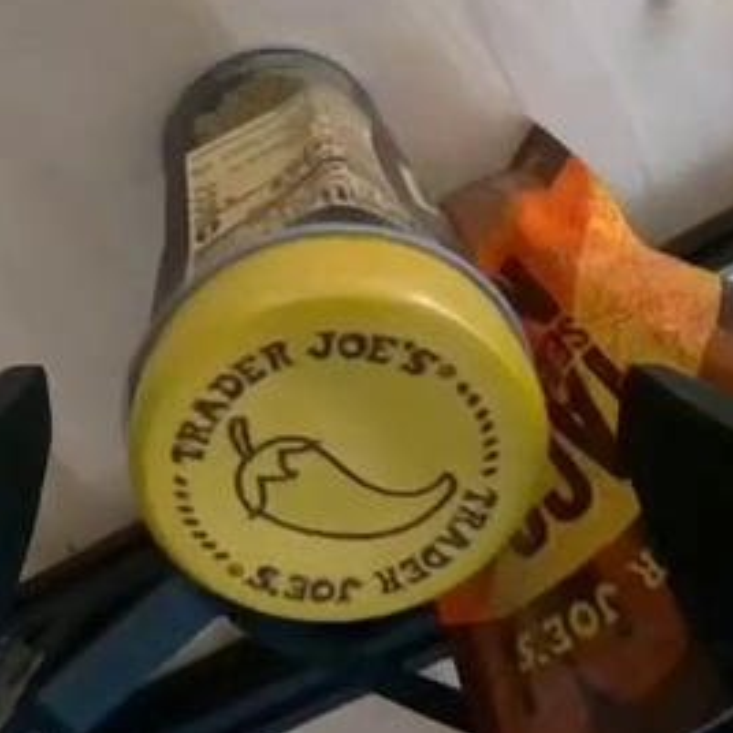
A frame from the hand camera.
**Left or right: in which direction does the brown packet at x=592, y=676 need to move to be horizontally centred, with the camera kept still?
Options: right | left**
left

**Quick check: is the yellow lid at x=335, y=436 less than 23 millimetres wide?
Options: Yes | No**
No

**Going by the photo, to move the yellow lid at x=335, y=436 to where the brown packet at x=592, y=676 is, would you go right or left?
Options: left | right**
right

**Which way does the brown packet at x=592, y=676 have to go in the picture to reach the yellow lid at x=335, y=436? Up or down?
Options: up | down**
up

